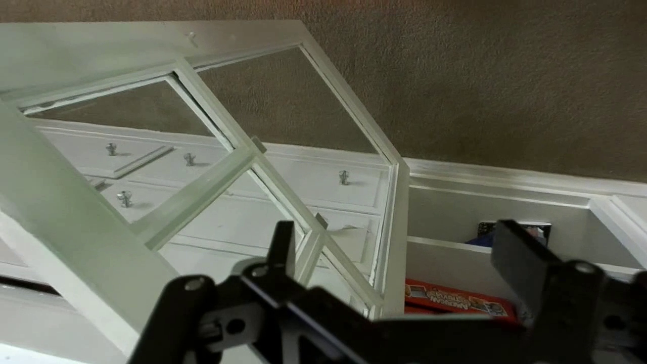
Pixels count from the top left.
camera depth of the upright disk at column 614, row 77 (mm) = not visible
door in view = yes
depth to the red box (mm) = 811
